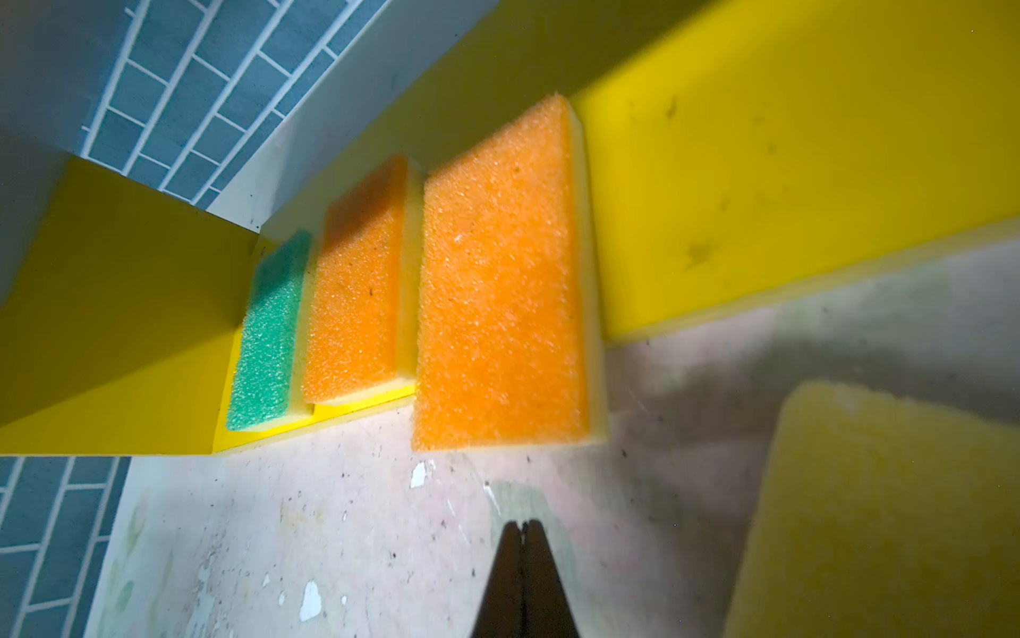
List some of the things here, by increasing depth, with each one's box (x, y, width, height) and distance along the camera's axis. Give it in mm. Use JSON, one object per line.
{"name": "yellow shelf", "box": [0, 0, 1020, 454], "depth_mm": 110}
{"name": "orange sponge", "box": [412, 95, 194, 355], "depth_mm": 115}
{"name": "orange sponge", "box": [303, 156, 119, 249], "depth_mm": 164}
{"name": "green sponge", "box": [226, 231, 86, 200], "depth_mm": 211}

